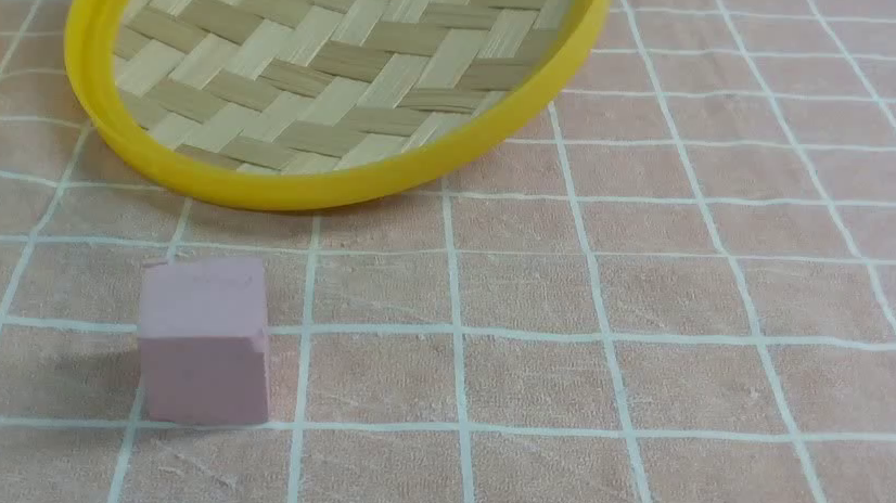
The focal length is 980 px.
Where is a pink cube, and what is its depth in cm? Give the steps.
Position in the image: (202, 338)
Opposite edges: (203, 259), (203, 425)
Size in pixels = 425 - 259 = 166 px
Actual size ≈ 4.8 cm
Depth = focal length * actual size / size in pixels = 980 * 4.8 / 166 = 28.3 cm
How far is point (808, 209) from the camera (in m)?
0.368
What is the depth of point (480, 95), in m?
0.369
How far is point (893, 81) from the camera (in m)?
0.441
